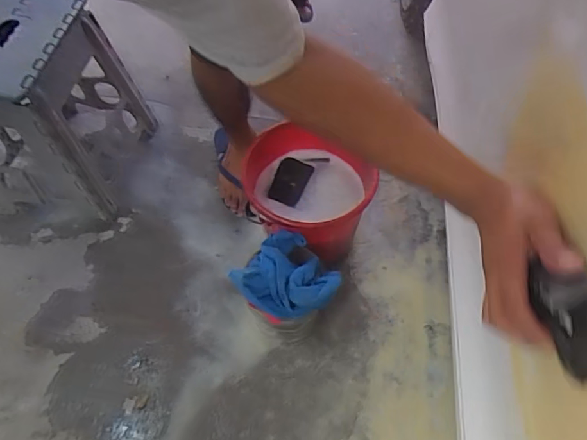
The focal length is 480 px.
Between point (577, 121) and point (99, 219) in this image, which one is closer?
point (577, 121)

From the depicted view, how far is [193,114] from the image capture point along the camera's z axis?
1431 millimetres

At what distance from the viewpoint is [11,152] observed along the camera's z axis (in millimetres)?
1187

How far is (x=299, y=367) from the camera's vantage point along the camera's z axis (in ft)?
3.324

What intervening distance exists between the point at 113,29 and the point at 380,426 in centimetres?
123.5

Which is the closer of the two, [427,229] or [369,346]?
[369,346]

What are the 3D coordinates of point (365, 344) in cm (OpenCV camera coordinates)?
(15.9, 27.2, 104.2)

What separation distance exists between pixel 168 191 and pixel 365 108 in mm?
867

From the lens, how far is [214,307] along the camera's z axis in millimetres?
1079

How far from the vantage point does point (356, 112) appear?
471mm

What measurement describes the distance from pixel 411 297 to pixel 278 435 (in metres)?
0.409

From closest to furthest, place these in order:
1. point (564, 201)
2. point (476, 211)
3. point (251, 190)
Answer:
point (564, 201)
point (476, 211)
point (251, 190)

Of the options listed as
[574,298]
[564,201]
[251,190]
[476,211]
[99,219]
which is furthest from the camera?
[99,219]

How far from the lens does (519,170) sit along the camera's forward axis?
49.6cm

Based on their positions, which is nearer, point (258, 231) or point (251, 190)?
point (251, 190)

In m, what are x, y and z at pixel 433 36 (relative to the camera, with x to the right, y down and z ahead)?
(0.316, -0.414, 1.067)

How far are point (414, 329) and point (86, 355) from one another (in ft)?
2.281

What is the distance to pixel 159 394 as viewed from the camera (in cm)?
99.3

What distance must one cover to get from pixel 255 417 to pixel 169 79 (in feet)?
3.175

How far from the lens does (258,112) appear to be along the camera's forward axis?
129.7 cm

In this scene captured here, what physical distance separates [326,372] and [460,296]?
409 mm

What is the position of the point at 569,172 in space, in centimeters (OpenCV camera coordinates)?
(24.0, -4.2, 40.4)

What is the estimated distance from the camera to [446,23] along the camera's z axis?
0.994 meters
